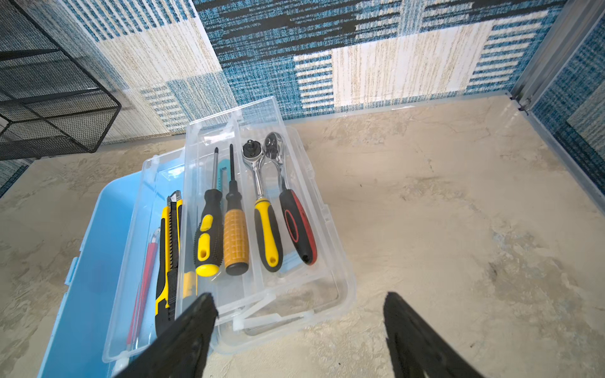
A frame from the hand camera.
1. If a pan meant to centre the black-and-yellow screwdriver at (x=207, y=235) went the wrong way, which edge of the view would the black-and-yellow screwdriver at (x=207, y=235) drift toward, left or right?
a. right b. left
b.
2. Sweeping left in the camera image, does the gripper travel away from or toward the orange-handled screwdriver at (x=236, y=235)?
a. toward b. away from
a.
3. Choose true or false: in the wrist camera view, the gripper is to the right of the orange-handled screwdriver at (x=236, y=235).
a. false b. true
b.
